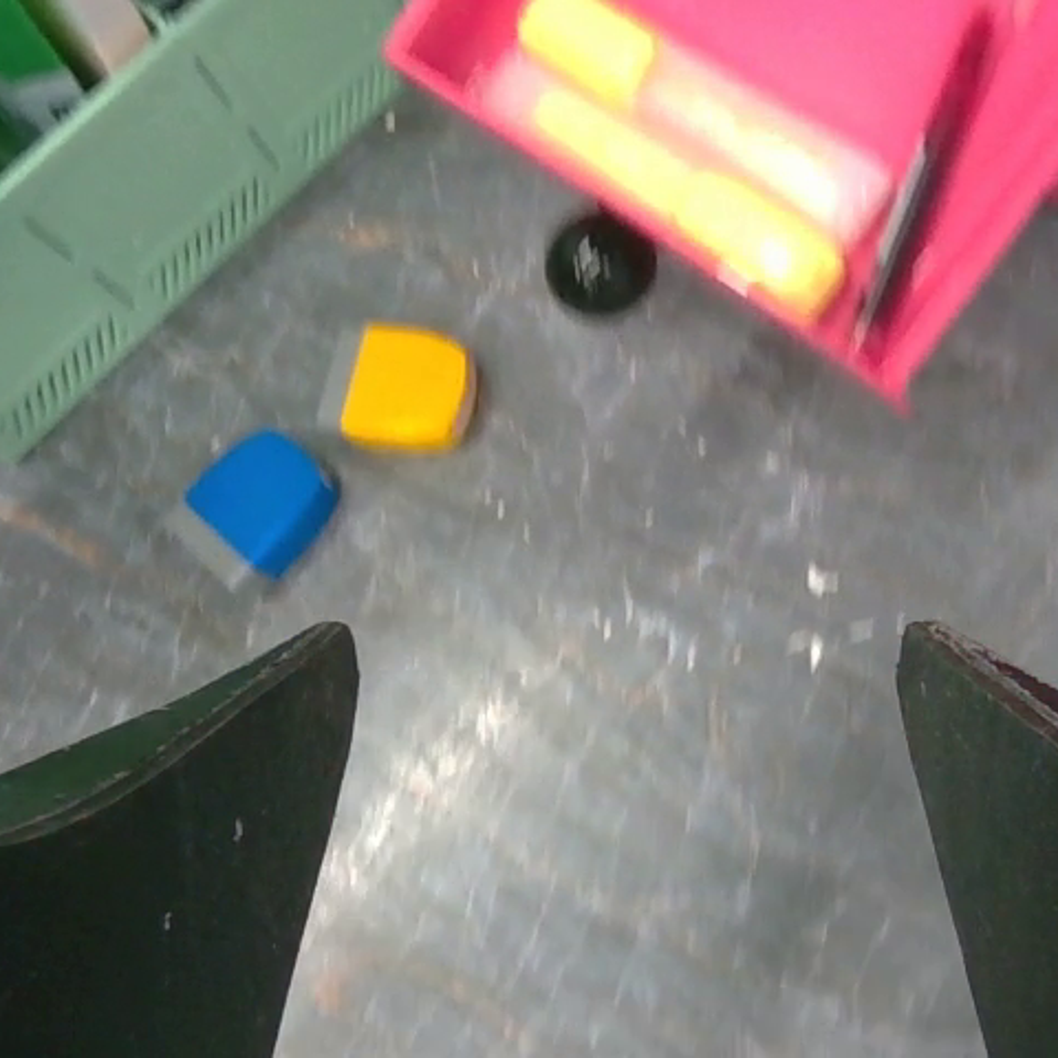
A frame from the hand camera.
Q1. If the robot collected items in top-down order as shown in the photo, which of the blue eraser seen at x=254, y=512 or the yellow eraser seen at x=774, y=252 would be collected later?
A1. the blue eraser

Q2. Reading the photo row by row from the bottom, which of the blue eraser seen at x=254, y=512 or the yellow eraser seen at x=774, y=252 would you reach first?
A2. the blue eraser

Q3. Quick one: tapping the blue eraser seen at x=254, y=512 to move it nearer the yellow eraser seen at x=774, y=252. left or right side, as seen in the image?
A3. left

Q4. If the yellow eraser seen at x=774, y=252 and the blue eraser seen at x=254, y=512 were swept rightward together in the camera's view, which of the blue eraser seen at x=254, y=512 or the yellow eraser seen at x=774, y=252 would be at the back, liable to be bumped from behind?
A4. the blue eraser

